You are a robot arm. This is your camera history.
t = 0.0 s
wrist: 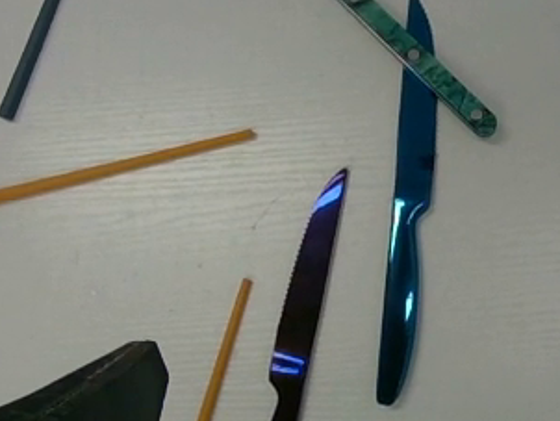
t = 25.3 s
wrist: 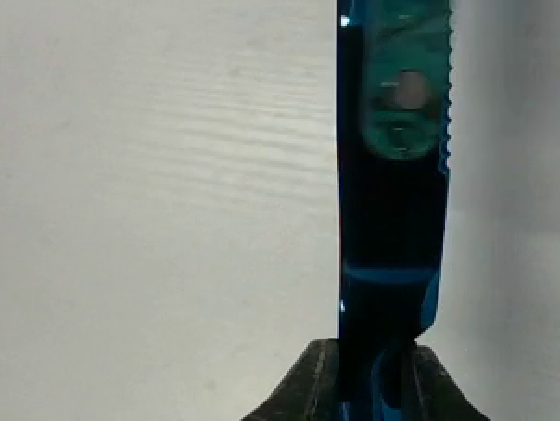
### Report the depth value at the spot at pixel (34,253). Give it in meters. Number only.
0.244

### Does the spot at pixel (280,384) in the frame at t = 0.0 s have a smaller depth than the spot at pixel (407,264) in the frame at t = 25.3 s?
nope

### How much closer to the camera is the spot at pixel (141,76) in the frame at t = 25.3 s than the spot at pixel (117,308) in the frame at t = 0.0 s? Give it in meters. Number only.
0.211

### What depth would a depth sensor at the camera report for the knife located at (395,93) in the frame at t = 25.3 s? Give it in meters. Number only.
0.121

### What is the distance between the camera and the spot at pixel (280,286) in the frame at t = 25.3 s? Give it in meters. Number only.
0.204

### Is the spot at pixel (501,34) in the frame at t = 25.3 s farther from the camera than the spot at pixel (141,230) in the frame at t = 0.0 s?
nope

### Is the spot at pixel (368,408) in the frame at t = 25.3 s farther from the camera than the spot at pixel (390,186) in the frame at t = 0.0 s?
nope

